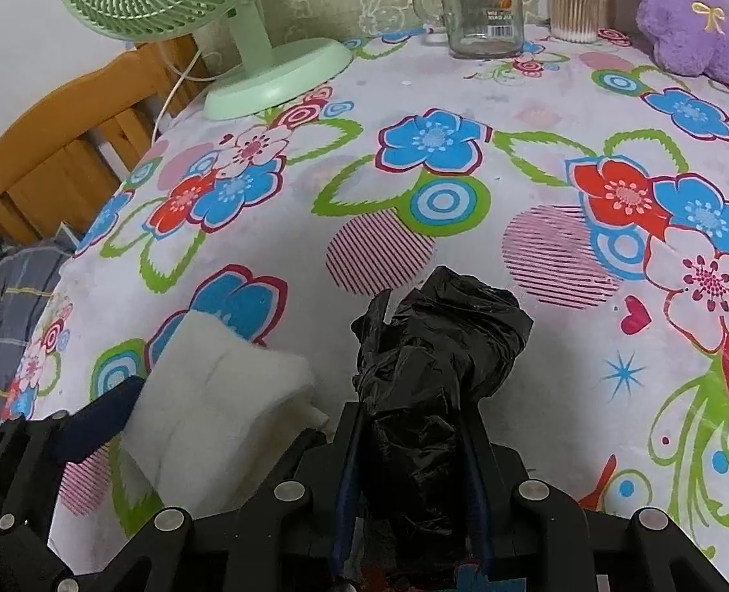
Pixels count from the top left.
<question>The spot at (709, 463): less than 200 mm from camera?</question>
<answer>yes</answer>
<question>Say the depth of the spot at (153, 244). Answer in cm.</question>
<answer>25.5 cm</answer>
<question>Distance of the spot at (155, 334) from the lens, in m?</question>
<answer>0.202 m</answer>
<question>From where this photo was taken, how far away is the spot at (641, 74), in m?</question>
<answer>0.260 m</answer>
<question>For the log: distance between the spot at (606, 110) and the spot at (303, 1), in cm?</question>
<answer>39.5 cm</answer>
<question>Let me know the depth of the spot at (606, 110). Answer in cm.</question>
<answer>22.9 cm</answer>
